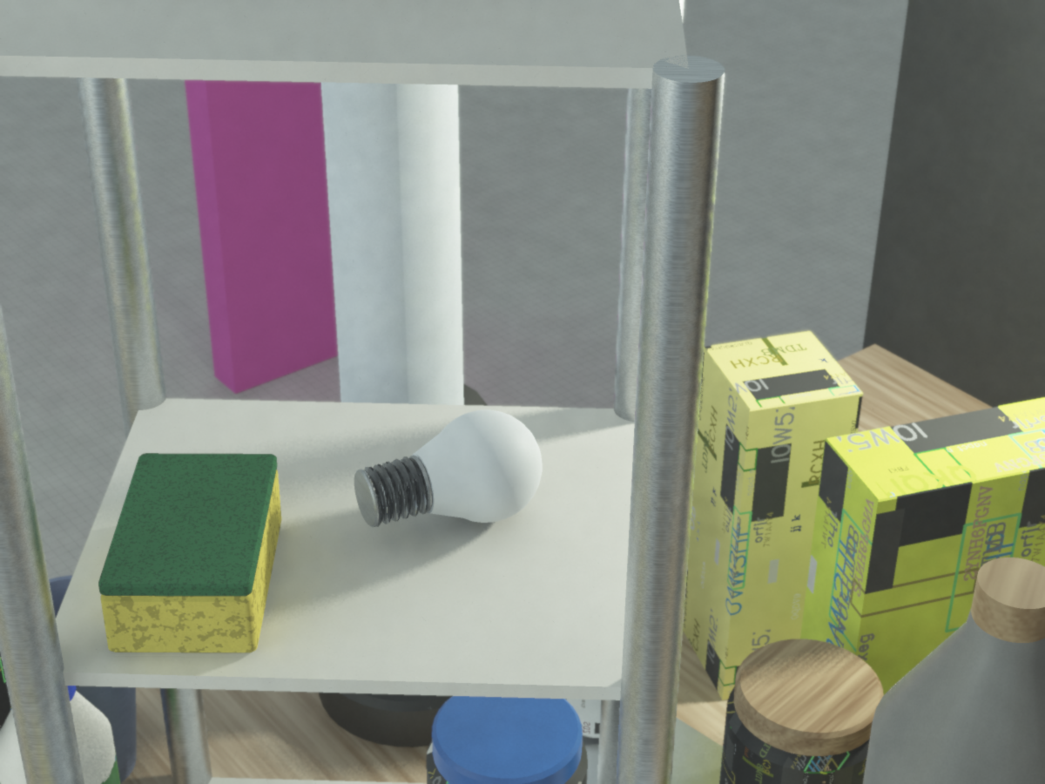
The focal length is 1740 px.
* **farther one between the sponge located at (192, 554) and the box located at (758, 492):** box
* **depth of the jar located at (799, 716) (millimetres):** 822
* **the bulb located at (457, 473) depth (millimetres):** 724
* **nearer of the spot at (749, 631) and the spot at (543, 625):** spot at (543, 625)
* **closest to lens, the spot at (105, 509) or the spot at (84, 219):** spot at (105, 509)
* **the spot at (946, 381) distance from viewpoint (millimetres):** 1340
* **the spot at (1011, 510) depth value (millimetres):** 872
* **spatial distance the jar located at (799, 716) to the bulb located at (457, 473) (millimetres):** 221
